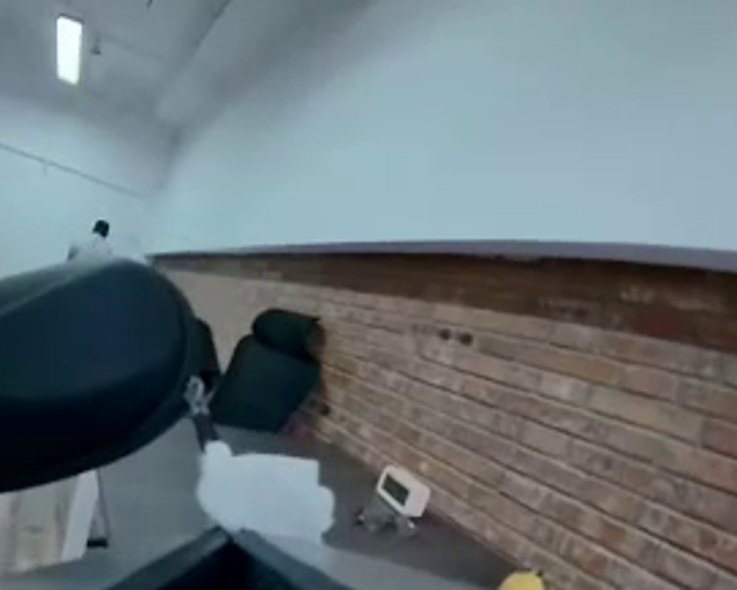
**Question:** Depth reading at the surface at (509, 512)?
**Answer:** 0.9 metres

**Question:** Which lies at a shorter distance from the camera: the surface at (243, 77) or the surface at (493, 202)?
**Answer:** the surface at (493, 202)

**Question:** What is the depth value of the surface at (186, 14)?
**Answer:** 2.7 metres

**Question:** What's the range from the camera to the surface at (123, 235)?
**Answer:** 4.1 metres

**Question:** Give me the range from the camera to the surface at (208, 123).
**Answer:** 3.6 metres

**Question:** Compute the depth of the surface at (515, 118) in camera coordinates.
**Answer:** 1.0 metres

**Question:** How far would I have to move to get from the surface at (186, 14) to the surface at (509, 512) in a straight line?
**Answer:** 3.7 metres

